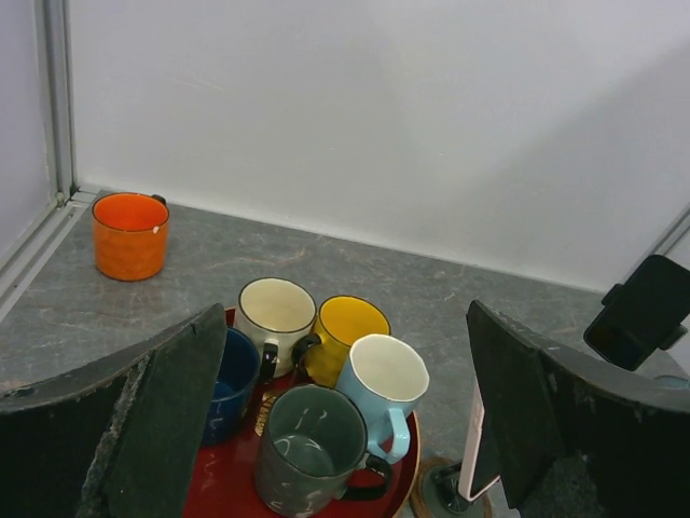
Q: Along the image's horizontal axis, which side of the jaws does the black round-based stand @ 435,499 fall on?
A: right
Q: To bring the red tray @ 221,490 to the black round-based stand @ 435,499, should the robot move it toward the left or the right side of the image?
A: right
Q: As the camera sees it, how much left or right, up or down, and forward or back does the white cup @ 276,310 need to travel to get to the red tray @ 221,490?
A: left: 27mm, then down: 148mm, then back: 133mm
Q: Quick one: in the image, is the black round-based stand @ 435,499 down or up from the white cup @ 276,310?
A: down
